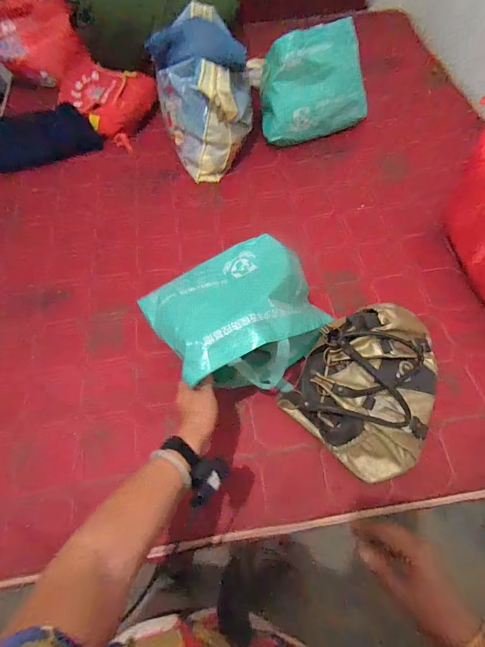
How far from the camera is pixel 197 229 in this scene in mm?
978

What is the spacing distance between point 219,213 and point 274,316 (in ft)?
1.88

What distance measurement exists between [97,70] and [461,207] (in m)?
1.40

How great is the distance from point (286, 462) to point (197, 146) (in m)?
0.94

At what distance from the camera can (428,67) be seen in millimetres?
1218

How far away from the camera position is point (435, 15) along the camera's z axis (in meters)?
1.48

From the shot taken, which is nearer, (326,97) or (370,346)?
(370,346)

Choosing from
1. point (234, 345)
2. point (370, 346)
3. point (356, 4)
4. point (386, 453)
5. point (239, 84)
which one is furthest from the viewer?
point (356, 4)

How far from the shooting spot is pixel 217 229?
967mm

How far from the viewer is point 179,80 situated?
916 millimetres

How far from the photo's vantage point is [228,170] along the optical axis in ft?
3.43

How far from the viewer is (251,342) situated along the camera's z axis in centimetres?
52.2

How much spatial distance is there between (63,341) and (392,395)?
0.81m

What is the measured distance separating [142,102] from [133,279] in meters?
0.75

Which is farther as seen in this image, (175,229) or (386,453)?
(175,229)

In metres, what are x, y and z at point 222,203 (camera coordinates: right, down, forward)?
(-0.067, -0.396, 1.022)

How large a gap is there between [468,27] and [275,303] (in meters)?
1.86

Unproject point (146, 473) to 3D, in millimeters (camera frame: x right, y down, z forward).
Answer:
(-125, 194, 403)

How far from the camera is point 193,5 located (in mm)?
997

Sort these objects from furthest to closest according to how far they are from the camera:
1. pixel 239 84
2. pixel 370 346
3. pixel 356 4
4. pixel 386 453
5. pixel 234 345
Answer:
pixel 356 4 > pixel 239 84 > pixel 370 346 > pixel 386 453 > pixel 234 345

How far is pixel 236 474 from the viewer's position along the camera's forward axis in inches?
24.79

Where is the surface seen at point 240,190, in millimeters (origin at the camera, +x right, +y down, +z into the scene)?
(-6, -438, 1028)

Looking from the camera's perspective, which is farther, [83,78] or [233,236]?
[83,78]
